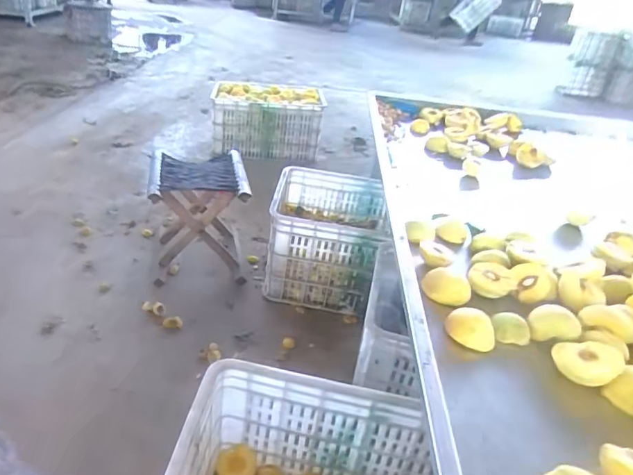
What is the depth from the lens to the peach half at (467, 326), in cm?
72.9
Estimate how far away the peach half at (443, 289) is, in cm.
80.9
